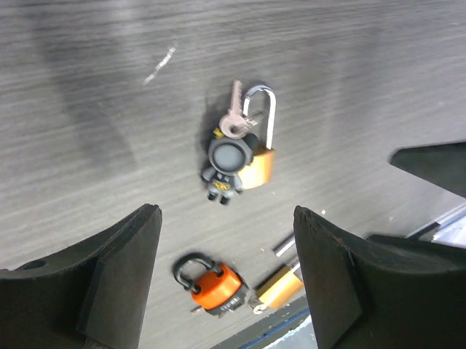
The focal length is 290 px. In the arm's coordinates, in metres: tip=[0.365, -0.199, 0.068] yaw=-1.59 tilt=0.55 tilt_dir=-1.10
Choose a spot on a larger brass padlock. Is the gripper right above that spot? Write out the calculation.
Larger brass padlock: pixel (280, 286)
Where the gripper would land: (188, 161)
Offset right in the picture ≈ 0.096 m
Offset up in the picture ≈ -0.202 m
Picture right, in the arm's axes = (cos(yaw), sin(yaw)) = (cos(-1.59), sin(-1.59)) = (-0.019, -1.000)
Picture up, in the arm's axes = (-sin(yaw), cos(yaw)) = (1.000, -0.019)
Move = offset right × picture right + offset up × picture up = 0.096 × (-0.019, -1.000) + (-0.202) × (1.000, -0.019) = (-0.204, -0.092) m
Goal = tip + move = (0.365, -0.199) + (-0.204, -0.092) = (0.161, -0.291) m
Length of the move = √((-0.204)² + (-0.092)²) = 0.224 m
Lined up (within 0.02 m)? 0.224 ≥ 0.02, so no
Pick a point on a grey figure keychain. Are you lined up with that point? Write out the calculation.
Grey figure keychain: pixel (231, 159)
Where the gripper would land: (188, 161)
Offset right in the picture ≈ 0.021 m
Offset up in the picture ≈ 0.005 m
Picture right, in the arm's axes = (cos(yaw), sin(yaw)) = (cos(-1.59), sin(-1.59)) = (-0.019, -1.000)
Picture up, in the arm's axes = (-sin(yaw), cos(yaw)) = (1.000, -0.019)
Move = offset right × picture right + offset up × picture up = 0.021 × (-0.019, -1.000) + 0.005 × (1.000, -0.019) = (0.005, -0.021) m
Goal = tip + move = (0.365, -0.199) + (0.005, -0.021) = (0.370, -0.220) m
Length of the move = √(0.005² + (-0.021)²) = 0.022 m
Lined up (within 0.02 m)? 0.022 ≥ 0.02, so no
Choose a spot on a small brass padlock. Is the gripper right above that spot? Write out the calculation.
Small brass padlock: pixel (258, 166)
Where the gripper would land: (188, 161)
Offset right in the picture ≈ 0.046 m
Offset up in the picture ≈ -0.010 m
Picture right, in the arm's axes = (cos(yaw), sin(yaw)) = (cos(-1.59), sin(-1.59)) = (-0.019, -1.000)
Picture up, in the arm's axes = (-sin(yaw), cos(yaw)) = (1.000, -0.019)
Move = offset right × picture right + offset up × picture up = 0.046 × (-0.019, -1.000) + (-0.010) × (1.000, -0.019) = (-0.011, -0.046) m
Goal = tip + move = (0.365, -0.199) + (-0.011, -0.046) = (0.354, -0.245) m
Length of the move = √((-0.011)² + (-0.046)²) = 0.047 m
Lined up (within 0.02 m)? 0.047 ≥ 0.02, so no
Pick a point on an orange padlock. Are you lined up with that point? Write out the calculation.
Orange padlock: pixel (216, 284)
Where the gripper would land: (188, 161)
Offset right in the picture ≈ 0.010 m
Offset up in the picture ≈ -0.130 m
Picture right, in the arm's axes = (cos(yaw), sin(yaw)) = (cos(-1.59), sin(-1.59)) = (-0.019, -1.000)
Picture up, in the arm's axes = (-sin(yaw), cos(yaw)) = (1.000, -0.019)
Move = offset right × picture right + offset up × picture up = 0.010 × (-0.019, -1.000) + (-0.130) × (1.000, -0.019) = (-0.130, -0.008) m
Goal = tip + move = (0.365, -0.199) + (-0.130, -0.008) = (0.235, -0.207) m
Length of the move = √((-0.130)² + (-0.008)²) = 0.130 m
Lined up (within 0.02 m)? 0.130 ≥ 0.02, so no
